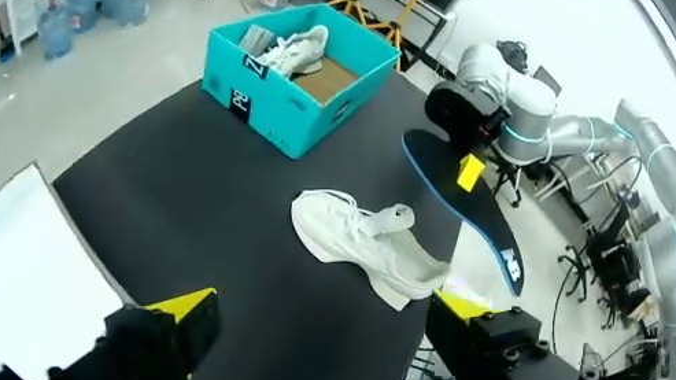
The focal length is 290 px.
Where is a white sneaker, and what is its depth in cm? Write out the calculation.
Position in the image: (339, 233)
Opposite edges: (301, 193), (441, 283)
Apparent size = √((441 - 301)² + (283 - 193)²) = 166 px
Actual size ≈ 26.9 cm
Depth = focal length × actual size / apparent size = 290 × 26.9 / 166 = 47.0 cm
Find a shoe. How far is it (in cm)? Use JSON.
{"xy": [296, 55], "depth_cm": 60.9}
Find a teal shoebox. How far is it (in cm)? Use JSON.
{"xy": [294, 117], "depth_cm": 49.6}
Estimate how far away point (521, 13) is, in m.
1.984
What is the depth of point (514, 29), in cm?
215.0
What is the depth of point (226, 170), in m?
0.508
